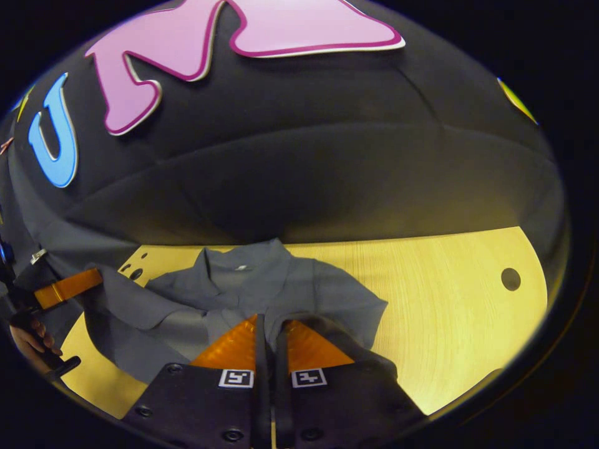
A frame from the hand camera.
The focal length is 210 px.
Looking at this photo, what's the depth of the spot at 286,146? [millimetres] Roughly is fine.
203 mm
Now find how far the spot at 161,215 is from the spot at 286,146. [millimetres] Roughly is fine.
308 mm
Is the spot at 356,176 out past 360 mm from the camera?
no
Give me the range from the camera to the spot at 119,185. [millimetres] Roughly is fine.
255 mm
Tell me the distance from the viewpoint to the spot at 161,215. [millimetres] Roughly is fine.
337 mm
